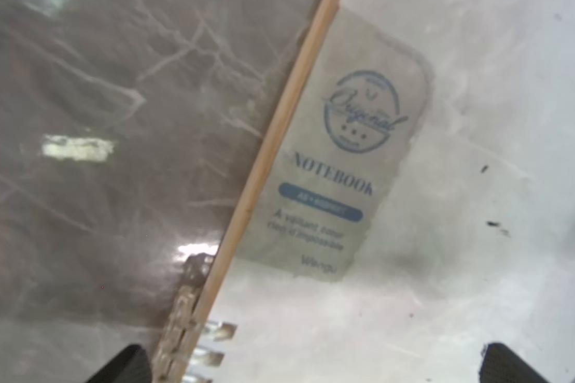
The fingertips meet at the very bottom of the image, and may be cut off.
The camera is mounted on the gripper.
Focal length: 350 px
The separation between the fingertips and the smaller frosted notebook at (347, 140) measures 6 centimeters.
